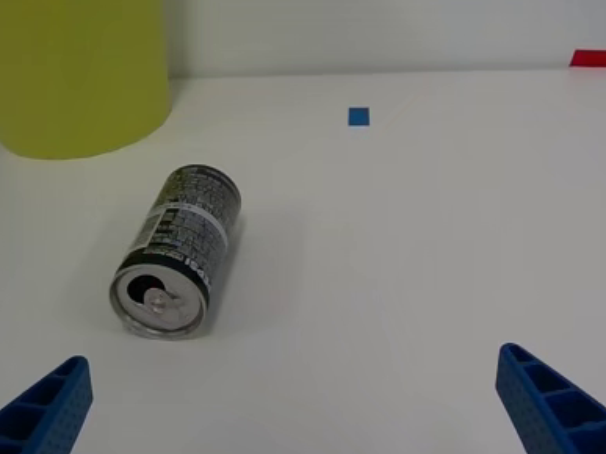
Measured end to end, the can is approximately 0.112 m.
The width of the can is 0.049 m.
The distance between the lens and the can is 0.318 m.
